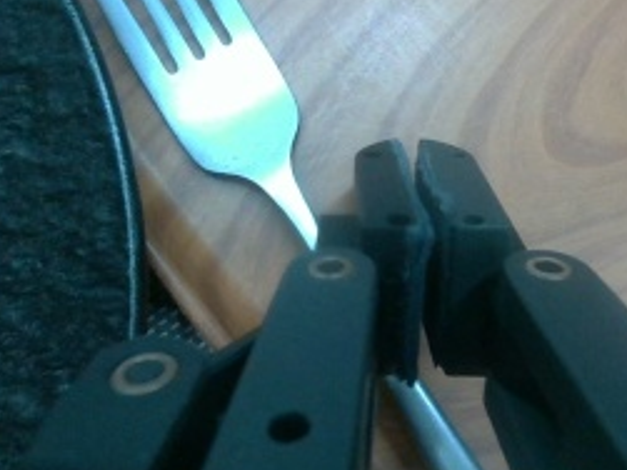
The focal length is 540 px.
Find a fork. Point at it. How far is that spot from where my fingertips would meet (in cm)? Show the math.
Where the fingertips would meet: pixel (396, 216), depth ≈ 10.8 cm
Fork: pixel (223, 96), depth ≈ 10.5 cm
Ahead = object depth - fingertip depth = 10.5 - 10.8 = -0.3 cm
Right of the fingertips ≈ -3.4 cm
Down from the fingertips ≈ -2.3 cm
Distance = sqrt(ahead^2 + right^2 + down^2) = sqrt((-0.3)^2 + (-3.4)^2 + (-2.3)^2) = 4.1 cm
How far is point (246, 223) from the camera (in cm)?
10.5
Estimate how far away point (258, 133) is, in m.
0.106
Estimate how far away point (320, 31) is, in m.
0.110
